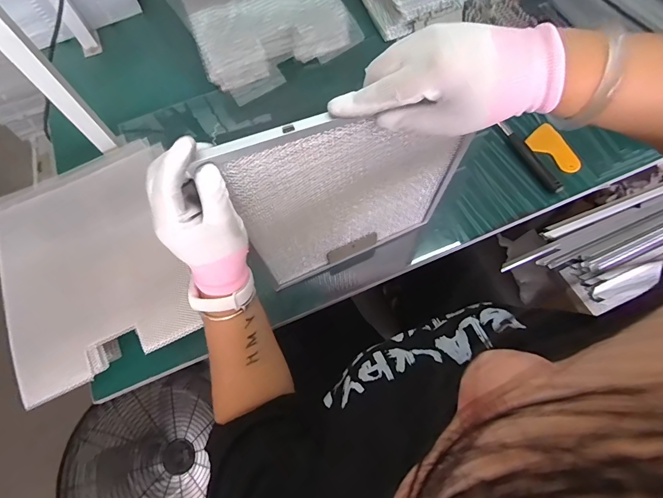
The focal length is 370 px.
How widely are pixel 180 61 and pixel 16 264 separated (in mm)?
640

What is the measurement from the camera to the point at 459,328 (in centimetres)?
36.3

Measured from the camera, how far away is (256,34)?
2.341 feet

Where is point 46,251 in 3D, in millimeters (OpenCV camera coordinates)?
(-438, 4, 565)

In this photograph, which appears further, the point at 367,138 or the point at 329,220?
the point at 329,220

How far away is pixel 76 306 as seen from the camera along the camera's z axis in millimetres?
561

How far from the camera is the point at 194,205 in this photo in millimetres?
313

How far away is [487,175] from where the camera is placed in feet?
3.594

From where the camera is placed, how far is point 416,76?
0.844 feet

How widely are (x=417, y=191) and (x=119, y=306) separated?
487mm

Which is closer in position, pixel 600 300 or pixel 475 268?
pixel 600 300

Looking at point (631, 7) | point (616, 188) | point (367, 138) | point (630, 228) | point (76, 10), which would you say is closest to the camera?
point (367, 138)

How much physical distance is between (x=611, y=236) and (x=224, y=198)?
729 mm

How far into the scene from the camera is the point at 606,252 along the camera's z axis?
707 mm

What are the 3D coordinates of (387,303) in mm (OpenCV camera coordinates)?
(188, 183, 1225)

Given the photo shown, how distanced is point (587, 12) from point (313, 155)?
0.648 meters

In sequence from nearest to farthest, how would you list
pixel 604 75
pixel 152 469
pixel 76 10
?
pixel 604 75 → pixel 76 10 → pixel 152 469

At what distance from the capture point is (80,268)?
0.580 m

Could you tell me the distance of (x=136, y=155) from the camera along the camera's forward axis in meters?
0.636

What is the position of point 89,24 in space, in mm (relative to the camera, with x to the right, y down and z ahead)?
(-533, -495, 813)

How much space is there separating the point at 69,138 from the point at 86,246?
0.948 ft

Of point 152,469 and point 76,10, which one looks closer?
point 76,10

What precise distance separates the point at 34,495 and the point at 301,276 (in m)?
1.446
